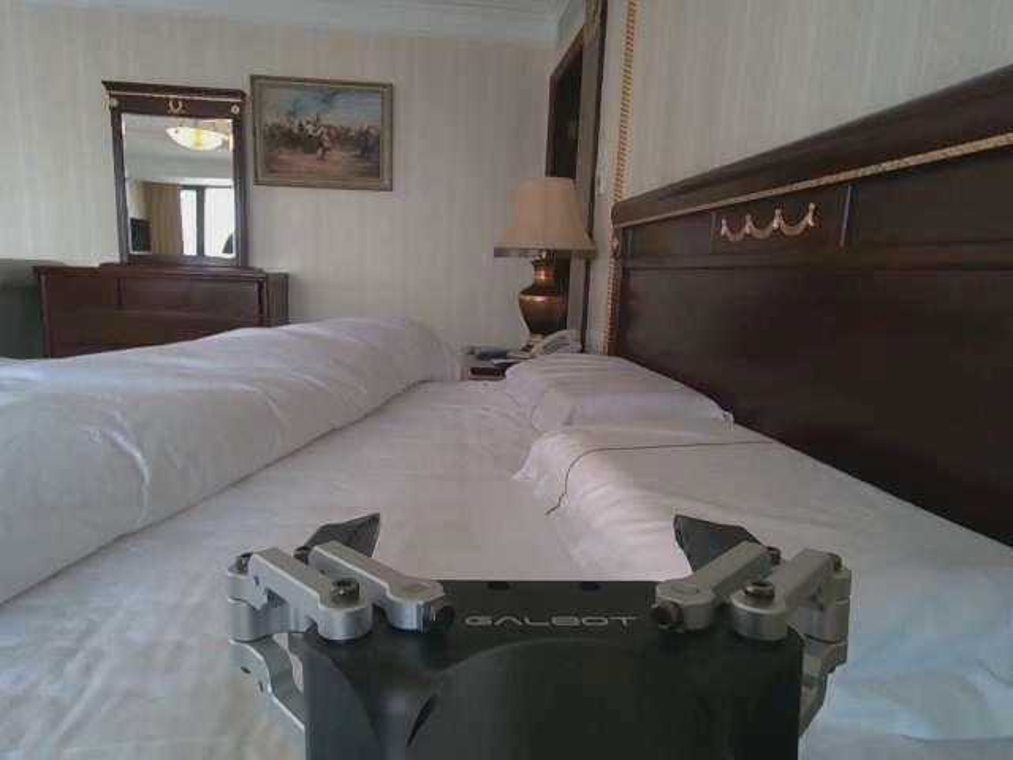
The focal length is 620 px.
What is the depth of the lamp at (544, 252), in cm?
255.4
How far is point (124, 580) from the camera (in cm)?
70.6
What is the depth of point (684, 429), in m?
1.045
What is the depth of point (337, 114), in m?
3.627
